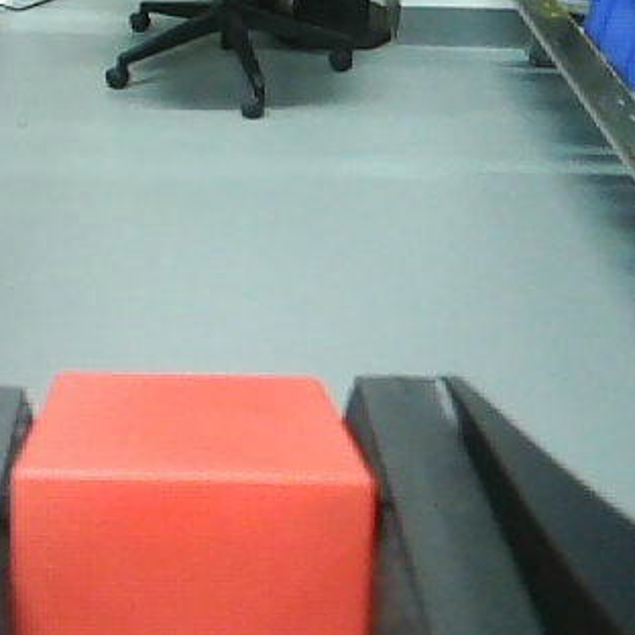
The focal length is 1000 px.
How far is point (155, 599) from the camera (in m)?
0.090
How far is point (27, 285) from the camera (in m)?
1.828
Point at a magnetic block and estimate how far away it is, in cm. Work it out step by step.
Location: (192, 513)
Endpoints: (13, 534), (371, 534)
Apparent span = 371 - 13 = 358 px
Real span ~ 3.2 cm
Distance = focal length * real span / apparent span = 1000 * 3.2 / 358 = 8.9 cm
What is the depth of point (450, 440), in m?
0.096
